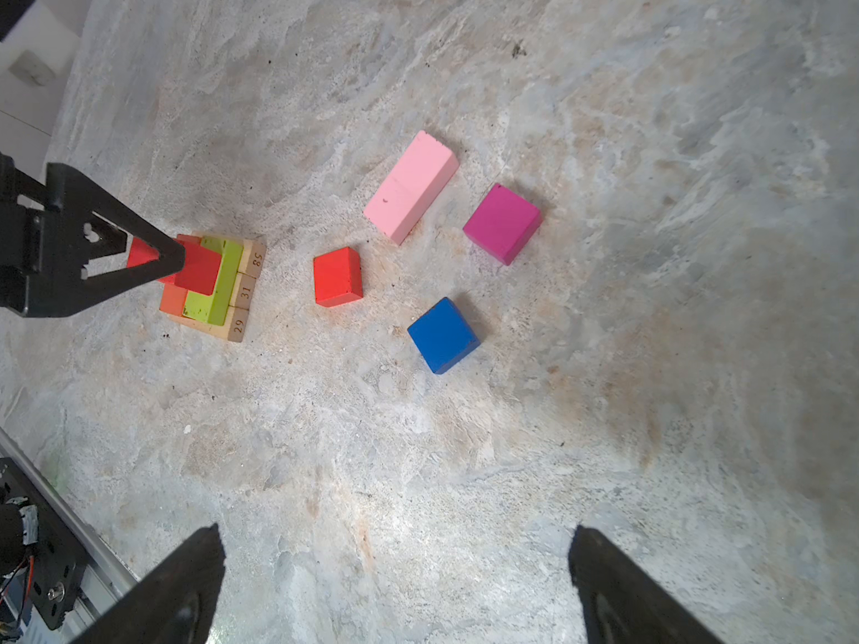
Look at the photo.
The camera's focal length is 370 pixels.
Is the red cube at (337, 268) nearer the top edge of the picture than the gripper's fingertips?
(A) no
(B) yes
(B)
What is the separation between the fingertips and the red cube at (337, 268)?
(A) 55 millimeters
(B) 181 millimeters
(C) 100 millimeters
(B)
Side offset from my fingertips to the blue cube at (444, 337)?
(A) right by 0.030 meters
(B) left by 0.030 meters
(A)
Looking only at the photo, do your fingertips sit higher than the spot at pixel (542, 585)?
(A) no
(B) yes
(B)
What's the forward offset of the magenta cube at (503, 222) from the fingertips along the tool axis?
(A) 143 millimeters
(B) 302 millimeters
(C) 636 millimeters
(A)
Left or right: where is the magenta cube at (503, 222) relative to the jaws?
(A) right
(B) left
(A)
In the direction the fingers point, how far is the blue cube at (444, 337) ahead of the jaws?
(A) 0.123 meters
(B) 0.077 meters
(A)
